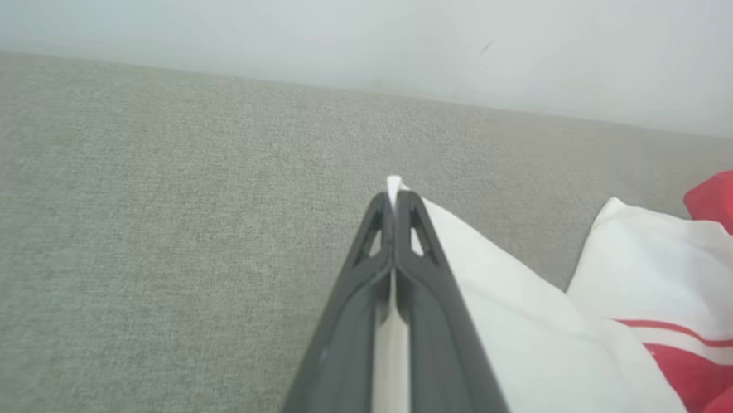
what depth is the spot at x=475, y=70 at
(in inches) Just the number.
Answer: 18.8
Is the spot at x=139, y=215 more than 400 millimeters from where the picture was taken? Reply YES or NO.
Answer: NO.
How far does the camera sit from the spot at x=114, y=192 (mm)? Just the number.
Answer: 192
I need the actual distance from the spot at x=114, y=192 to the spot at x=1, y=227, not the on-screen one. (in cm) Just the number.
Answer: 4.4
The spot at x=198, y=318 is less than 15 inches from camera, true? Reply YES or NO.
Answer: YES.
